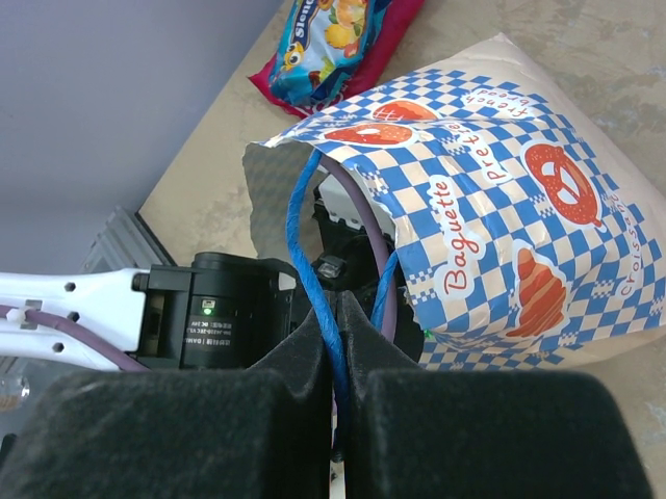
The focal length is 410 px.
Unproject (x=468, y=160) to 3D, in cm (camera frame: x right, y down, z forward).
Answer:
(6.5, -4.8, 20.7)

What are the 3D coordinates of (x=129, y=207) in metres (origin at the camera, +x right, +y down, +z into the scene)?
(-0.404, -0.092, 0.779)

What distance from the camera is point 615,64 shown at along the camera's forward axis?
432 mm

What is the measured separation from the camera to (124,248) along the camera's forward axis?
74.1 cm

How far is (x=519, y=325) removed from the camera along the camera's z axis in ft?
0.661

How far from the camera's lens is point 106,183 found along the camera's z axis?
0.722 m

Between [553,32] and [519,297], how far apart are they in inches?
16.73

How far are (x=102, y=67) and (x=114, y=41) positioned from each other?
0.043 m

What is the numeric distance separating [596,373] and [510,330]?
0.835 ft

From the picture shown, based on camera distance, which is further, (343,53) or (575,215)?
(343,53)

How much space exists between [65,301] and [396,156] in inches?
8.03

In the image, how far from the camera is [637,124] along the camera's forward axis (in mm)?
411

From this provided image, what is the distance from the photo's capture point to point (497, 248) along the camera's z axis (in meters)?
0.190

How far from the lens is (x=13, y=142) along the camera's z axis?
0.591m

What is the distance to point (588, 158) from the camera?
10.04 inches

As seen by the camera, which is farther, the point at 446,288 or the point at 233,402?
the point at 446,288

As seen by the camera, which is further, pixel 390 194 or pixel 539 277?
pixel 539 277

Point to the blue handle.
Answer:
(293,227)
